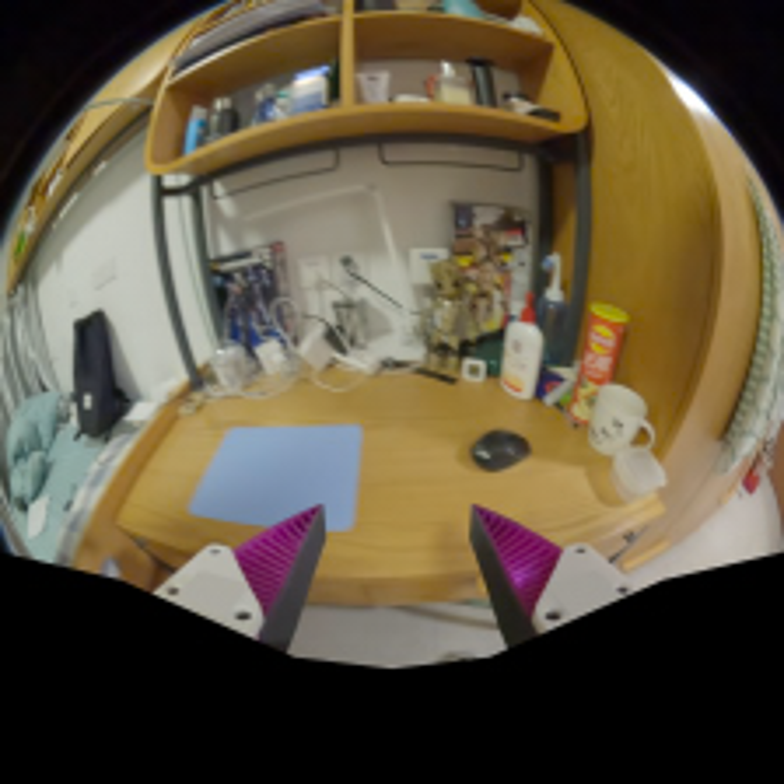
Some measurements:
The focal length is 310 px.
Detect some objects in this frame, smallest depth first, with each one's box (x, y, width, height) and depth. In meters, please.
translucent plastic cup: [612, 448, 56, 52], 0.329 m
white mug: [588, 385, 66, 70], 0.363 m
red chip canister: [570, 304, 60, 120], 0.382 m
black computer mouse: [472, 430, 60, 42], 0.421 m
blue mouse pad: [189, 427, 171, 105], 0.442 m
white bottle: [500, 290, 42, 109], 0.508 m
blue bottle: [536, 252, 38, 116], 0.587 m
small white box: [462, 357, 24, 25], 0.626 m
white power strip: [332, 350, 50, 24], 0.661 m

